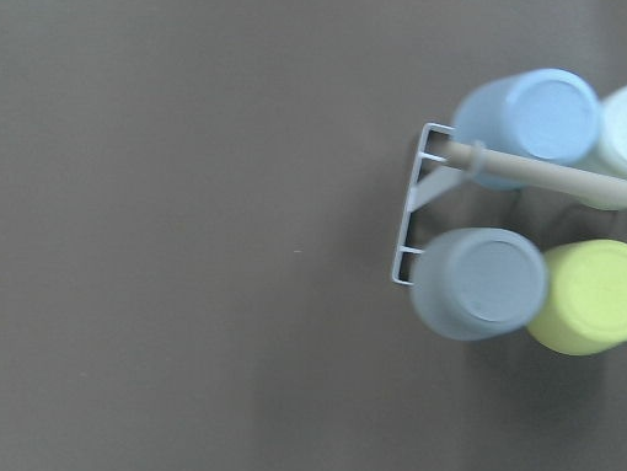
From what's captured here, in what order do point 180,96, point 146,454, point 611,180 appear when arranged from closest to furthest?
point 611,180 < point 146,454 < point 180,96

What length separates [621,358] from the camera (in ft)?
1.502

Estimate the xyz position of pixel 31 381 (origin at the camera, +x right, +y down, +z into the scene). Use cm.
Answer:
(-21.6, 11.2, 44.7)

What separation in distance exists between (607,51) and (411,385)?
332mm

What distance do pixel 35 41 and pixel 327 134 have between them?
24.7 cm

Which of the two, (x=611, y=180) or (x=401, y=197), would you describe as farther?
(x=401, y=197)

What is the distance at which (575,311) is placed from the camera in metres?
0.305

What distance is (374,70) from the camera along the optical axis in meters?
0.478

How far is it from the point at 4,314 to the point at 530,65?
18.55 inches

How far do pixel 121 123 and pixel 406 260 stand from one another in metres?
0.254

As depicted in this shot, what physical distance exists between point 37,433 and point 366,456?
25.3 centimetres

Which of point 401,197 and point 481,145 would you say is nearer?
point 481,145

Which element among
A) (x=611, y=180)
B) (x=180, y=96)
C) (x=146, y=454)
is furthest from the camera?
(x=180, y=96)

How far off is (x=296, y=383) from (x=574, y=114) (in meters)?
0.279

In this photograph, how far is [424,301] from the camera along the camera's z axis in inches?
12.88

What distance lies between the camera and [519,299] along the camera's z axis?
29.9 cm

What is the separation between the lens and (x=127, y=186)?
464 mm

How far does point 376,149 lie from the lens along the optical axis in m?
0.471

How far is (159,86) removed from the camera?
1.551 ft

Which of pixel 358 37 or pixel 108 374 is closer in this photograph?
pixel 108 374

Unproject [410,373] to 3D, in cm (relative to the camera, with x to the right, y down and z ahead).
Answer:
(7.7, 11.0, 45.3)

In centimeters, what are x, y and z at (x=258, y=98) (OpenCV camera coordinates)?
(-4.5, -11.2, 47.3)

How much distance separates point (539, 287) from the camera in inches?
11.80
